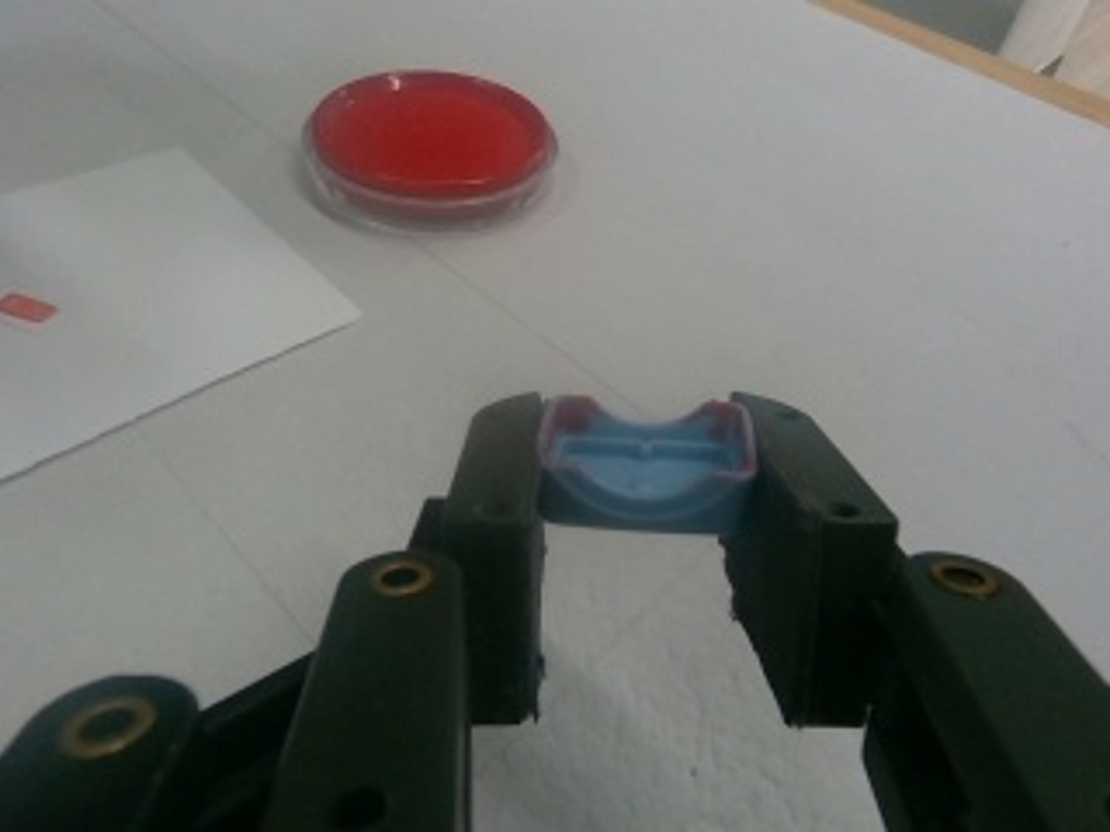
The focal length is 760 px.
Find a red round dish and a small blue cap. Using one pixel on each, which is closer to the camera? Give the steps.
Red round dish: pixel (428, 140), depth ≈ 23.7 cm
Small blue cap: pixel (639, 466), depth ≈ 8.0 cm
Depths: 8.0 < 23.7
Closer to the camera: small blue cap
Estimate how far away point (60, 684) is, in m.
0.129
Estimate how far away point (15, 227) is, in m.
0.207
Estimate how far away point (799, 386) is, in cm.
20.0
